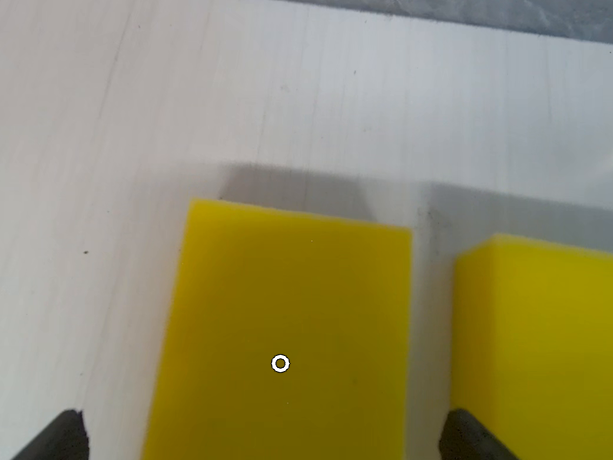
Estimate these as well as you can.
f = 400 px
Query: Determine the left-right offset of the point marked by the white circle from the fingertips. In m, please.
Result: 0.004 right
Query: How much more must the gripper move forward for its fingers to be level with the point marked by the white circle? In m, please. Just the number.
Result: 0.020
